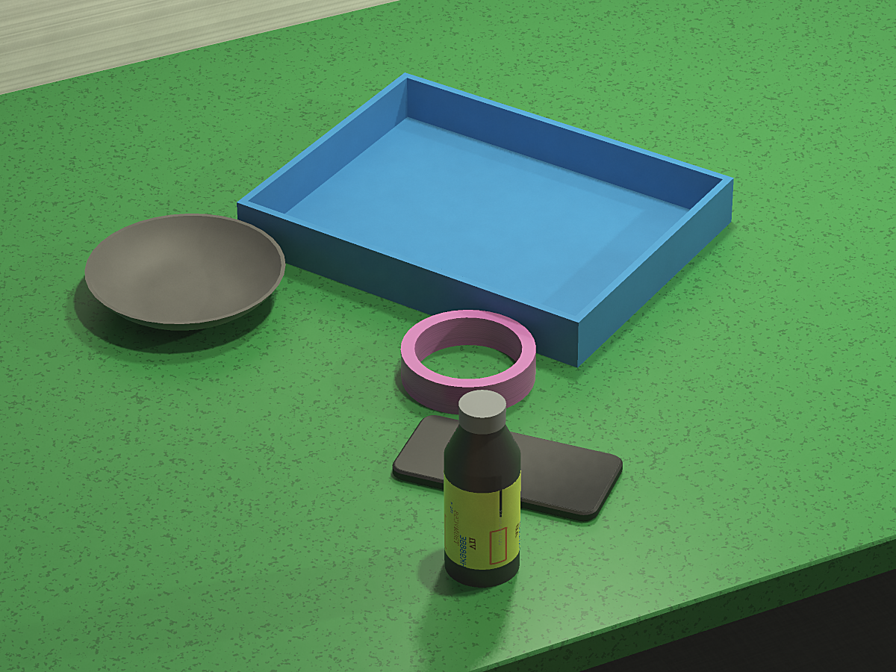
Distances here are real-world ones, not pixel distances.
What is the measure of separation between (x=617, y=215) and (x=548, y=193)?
6.1cm

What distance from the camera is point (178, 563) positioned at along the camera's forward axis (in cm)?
212.2

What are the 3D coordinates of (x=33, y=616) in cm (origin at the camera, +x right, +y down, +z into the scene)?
(-26.6, 18.0, 207.8)

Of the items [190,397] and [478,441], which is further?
[190,397]

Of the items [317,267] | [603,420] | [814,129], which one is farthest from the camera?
[814,129]

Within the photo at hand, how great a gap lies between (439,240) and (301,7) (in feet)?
1.18

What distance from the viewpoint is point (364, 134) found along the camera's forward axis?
2.53m

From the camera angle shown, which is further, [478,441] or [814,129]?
[814,129]

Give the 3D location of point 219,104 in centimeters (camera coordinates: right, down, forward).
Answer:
(-18.4, -18.7, 260.8)

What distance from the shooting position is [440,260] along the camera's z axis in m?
2.41

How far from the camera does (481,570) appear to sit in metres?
2.09

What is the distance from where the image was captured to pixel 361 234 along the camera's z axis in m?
2.44

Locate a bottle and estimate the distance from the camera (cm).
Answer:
(481, 494), 205.7 cm

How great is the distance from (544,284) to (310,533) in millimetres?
334

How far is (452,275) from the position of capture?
233.0 cm

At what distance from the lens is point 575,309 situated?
2358 mm

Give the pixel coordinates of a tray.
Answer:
(490, 213)

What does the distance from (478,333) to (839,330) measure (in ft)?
0.86

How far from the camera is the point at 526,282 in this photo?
238.7 centimetres
